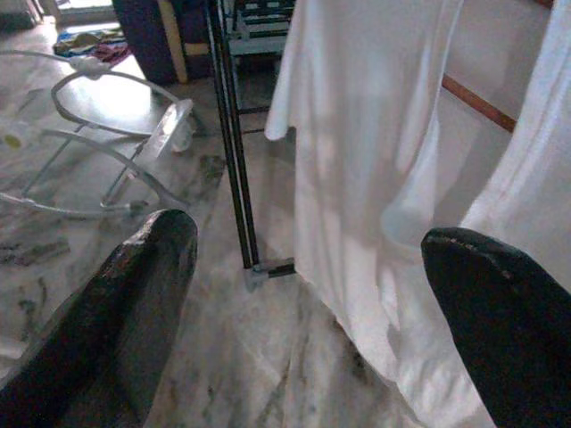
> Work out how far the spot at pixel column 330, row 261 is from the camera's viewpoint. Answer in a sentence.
The distance between the lens and the spot at pixel column 330, row 261 is 50.8 centimeters.
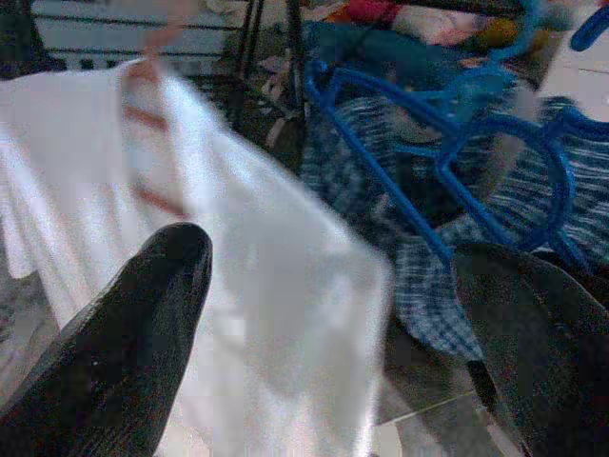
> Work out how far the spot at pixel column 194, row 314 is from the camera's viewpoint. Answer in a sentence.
The distance between the lens and the spot at pixel column 194, row 314 is 8.8 centimeters.
